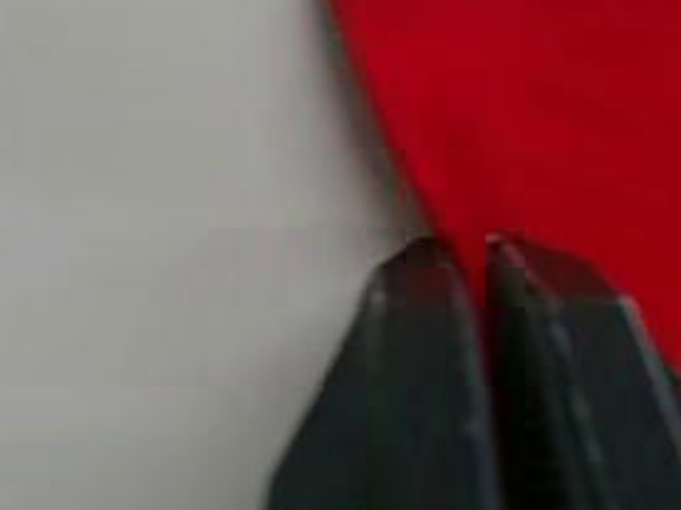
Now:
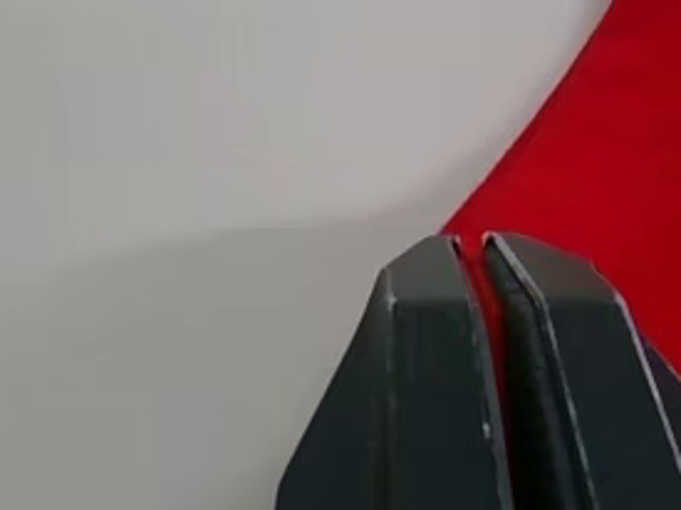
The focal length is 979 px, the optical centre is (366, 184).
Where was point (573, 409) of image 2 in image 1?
on the gripper
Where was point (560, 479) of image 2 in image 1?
on the gripper
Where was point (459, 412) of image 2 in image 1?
on the gripper
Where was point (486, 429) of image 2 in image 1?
on the gripper
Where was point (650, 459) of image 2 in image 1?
on the gripper
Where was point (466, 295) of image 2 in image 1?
on the gripper
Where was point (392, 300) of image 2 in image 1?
on the gripper
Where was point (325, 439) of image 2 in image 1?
on the gripper
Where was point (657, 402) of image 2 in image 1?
on the gripper
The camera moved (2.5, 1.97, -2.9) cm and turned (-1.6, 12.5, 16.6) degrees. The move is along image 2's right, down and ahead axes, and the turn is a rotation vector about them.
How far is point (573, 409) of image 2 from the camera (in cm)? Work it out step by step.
Match in image 1: it moves with the camera, so can't triangulate
Estimated depth ≈ 6.4 cm
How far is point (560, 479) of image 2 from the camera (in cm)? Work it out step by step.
Match in image 1: it moves with the camera, so can't triangulate
Estimated depth ≈ 6.1 cm
